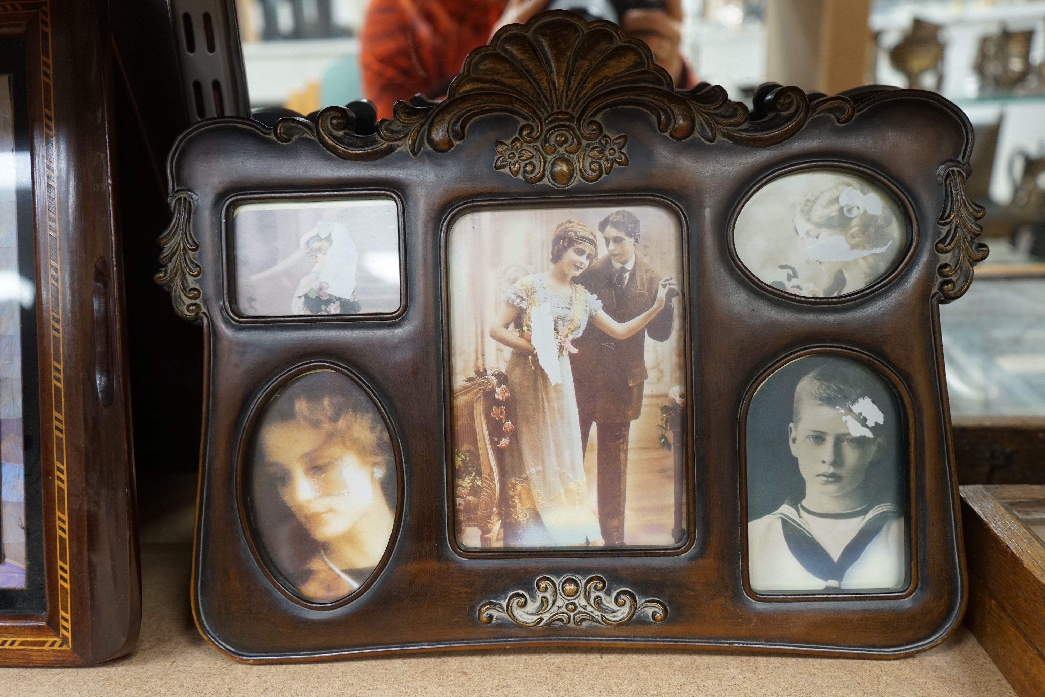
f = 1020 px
Can the hand, opened 20 centimeters, get around the wooden multi photo frame seen at column 578, row 364? (yes/no) no
Grasp planning: width of the photograph of boy in sailor suit seen at column 835, row 488? approximately 6.5 centimeters
Tell me the width of the sepia photograph of couple seen at column 565, row 377 in the real world. approximately 10.1 centimeters
Give an estimate of the distance between the sepia photograph of couple seen at column 565, row 377 and the photograph of boy in sailor suit seen at column 835, row 488. approximately 12.8 centimeters
bigger one? the photograph of boy in sailor suit seen at column 835, row 488 vs the sepia photograph of couple seen at column 565, row 377 the sepia photograph of couple
